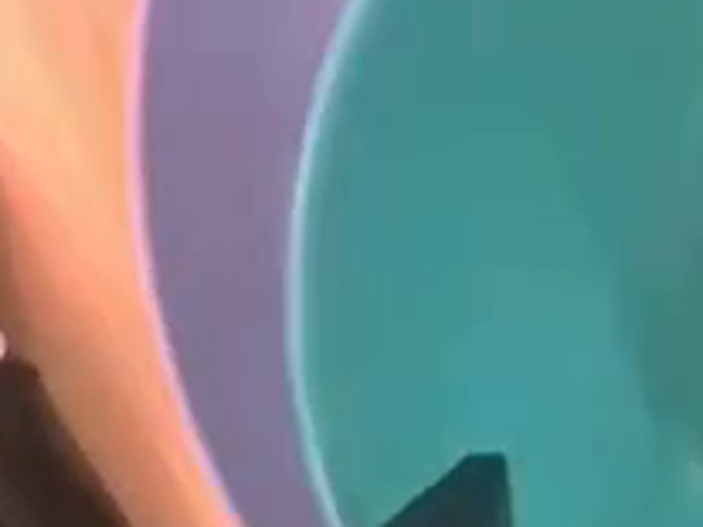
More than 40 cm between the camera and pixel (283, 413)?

Nope

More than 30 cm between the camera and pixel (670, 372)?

Nope

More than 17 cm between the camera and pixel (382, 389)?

Nope

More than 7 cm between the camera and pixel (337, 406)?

Yep

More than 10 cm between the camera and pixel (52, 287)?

Yep

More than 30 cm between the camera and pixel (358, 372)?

Nope

